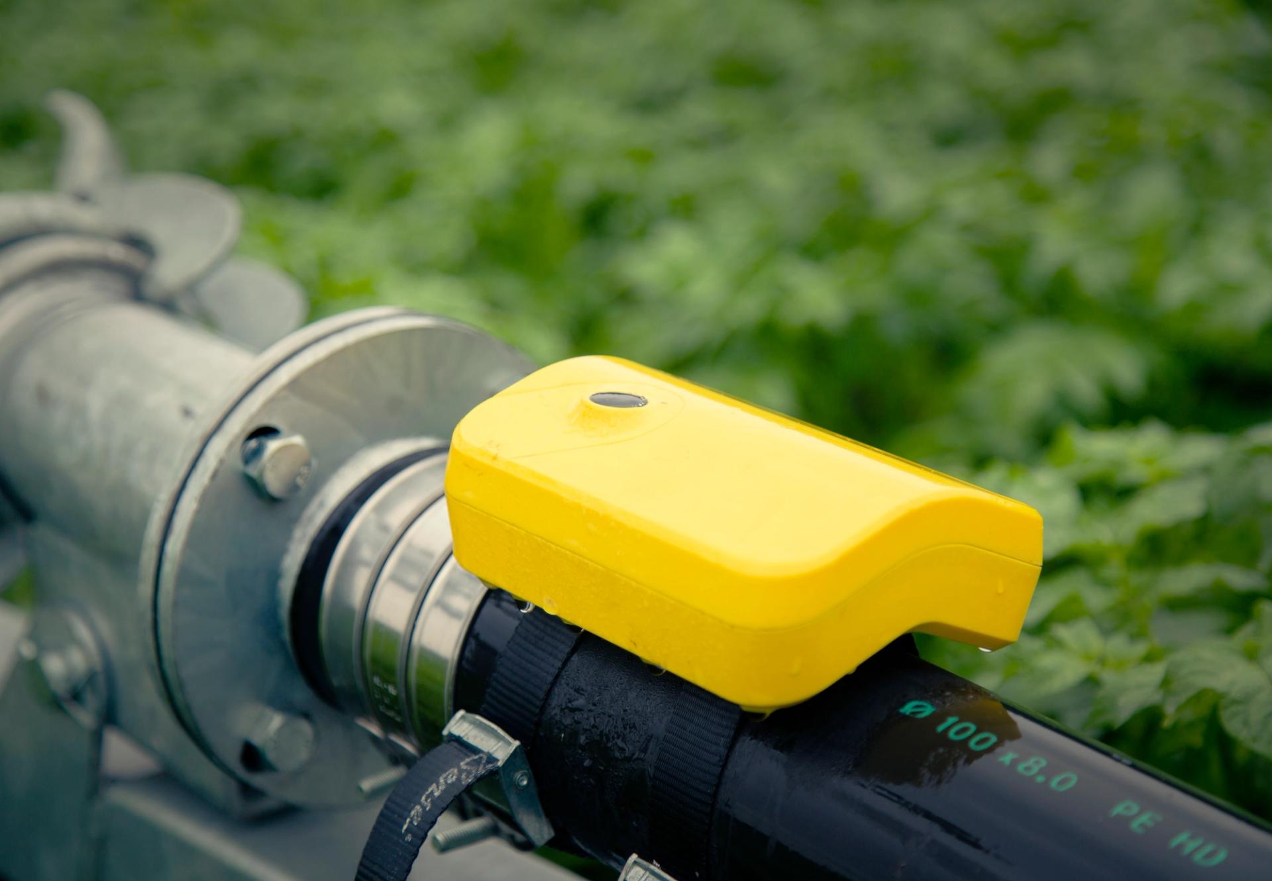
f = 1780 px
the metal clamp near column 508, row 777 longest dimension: 5.1cm
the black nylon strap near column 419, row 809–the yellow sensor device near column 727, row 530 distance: 13.7cm
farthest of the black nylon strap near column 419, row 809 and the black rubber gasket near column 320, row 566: The black rubber gasket
